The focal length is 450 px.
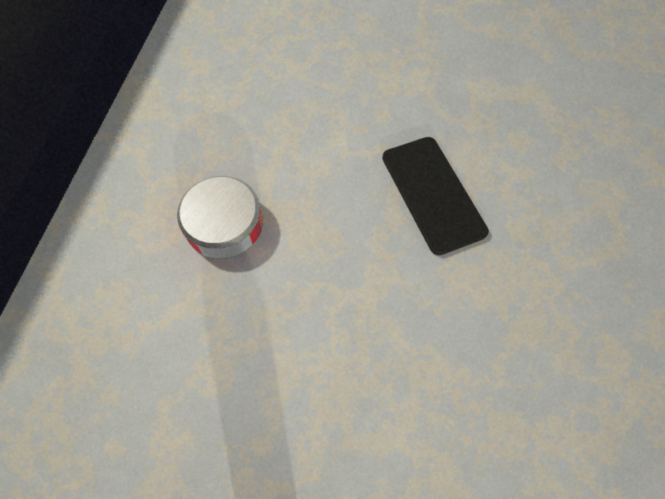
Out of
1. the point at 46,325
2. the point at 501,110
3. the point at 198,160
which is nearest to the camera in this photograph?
the point at 46,325

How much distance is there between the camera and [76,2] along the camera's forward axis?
24.19 inches

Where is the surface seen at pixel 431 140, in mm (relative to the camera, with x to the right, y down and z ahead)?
(118, -129, 534)

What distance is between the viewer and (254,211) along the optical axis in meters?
0.462

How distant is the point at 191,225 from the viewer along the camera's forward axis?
0.455m

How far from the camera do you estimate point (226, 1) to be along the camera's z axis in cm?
63.6

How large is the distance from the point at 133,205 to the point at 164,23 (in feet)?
0.932

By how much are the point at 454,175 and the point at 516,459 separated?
295 mm

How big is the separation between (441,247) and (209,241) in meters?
0.241

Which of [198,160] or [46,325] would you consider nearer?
[46,325]

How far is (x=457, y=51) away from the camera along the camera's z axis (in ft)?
1.983

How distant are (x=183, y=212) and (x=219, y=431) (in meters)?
0.215

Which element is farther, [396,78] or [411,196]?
[396,78]

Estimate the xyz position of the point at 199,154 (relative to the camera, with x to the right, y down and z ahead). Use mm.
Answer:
(-157, -112, 532)

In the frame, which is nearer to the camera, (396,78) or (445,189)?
(445,189)

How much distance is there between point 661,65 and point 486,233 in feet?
1.219

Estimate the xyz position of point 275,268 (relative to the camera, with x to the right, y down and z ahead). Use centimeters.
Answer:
(-6.0, 2.0, 47.5)

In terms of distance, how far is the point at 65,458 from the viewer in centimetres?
39.9

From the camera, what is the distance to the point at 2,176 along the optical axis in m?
0.550

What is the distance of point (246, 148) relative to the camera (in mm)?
536

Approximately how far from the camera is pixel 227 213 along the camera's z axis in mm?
461

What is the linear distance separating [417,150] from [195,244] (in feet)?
0.894

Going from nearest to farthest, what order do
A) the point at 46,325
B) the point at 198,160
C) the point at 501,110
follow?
the point at 46,325, the point at 198,160, the point at 501,110
